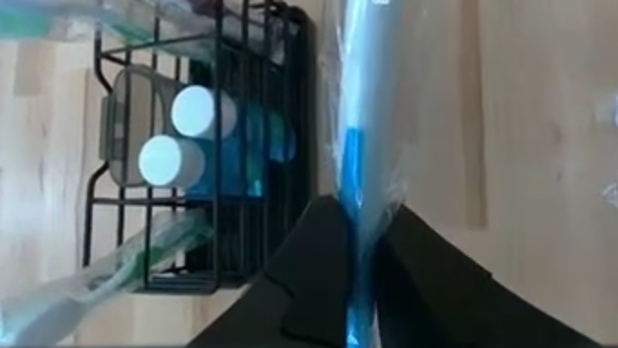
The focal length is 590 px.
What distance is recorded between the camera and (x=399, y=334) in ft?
0.268

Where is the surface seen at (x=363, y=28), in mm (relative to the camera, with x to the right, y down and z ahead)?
(9, -25, 100)

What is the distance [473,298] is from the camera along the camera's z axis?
0.230 ft

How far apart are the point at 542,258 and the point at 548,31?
107mm

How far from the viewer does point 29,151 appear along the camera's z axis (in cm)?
40.2

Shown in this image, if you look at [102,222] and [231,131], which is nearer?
[231,131]

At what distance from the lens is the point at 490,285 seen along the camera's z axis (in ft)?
0.241

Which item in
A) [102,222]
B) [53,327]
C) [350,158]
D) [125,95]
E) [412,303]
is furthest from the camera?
[102,222]

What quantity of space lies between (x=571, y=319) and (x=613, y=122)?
0.297ft

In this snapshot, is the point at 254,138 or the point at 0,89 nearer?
the point at 254,138

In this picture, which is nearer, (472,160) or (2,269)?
(472,160)

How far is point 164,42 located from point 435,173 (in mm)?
145

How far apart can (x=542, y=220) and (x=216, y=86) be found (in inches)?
6.35

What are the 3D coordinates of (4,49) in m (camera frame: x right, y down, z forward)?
(-0.224, -0.091, 0.421)

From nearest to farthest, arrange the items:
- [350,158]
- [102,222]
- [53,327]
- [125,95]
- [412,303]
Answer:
[412,303] → [350,158] → [53,327] → [125,95] → [102,222]

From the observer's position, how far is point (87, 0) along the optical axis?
0.649 ft

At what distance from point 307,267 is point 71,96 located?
35.7cm

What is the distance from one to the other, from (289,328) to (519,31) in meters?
0.257

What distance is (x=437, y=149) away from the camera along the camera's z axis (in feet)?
0.967

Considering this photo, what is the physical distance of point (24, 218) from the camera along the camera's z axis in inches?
15.80

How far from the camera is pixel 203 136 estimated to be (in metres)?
0.256

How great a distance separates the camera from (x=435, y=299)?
0.070 m

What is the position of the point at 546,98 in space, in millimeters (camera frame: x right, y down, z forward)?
(112, -36, 275)
